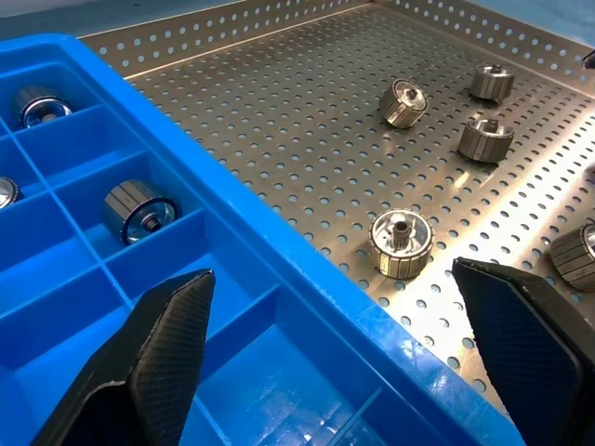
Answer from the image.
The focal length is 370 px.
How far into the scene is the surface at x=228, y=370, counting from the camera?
0.163 m
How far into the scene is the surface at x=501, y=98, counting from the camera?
0.343 m
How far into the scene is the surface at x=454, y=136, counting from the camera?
0.311 m
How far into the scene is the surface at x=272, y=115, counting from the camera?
0.307 m
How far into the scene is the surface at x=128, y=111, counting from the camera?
0.190 m
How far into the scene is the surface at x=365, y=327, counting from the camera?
0.121 m
